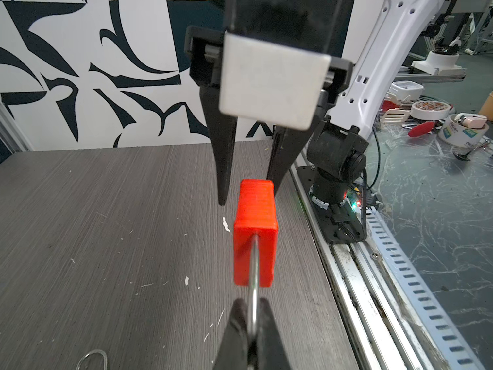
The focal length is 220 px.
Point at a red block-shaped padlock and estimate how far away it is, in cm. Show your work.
Pixel: (255, 221)
Edges: (233, 231), (277, 234)
Span in the image = sqrt((277 - 233)^2 + (234 - 231)^2) = 44 px
True span: about 1.9 cm
Depth = focal length * true span / span in the image = 220 * 1.9 / 44 = 9.5 cm
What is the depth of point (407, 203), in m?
0.435
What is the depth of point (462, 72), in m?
0.975
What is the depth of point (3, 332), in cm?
27.7
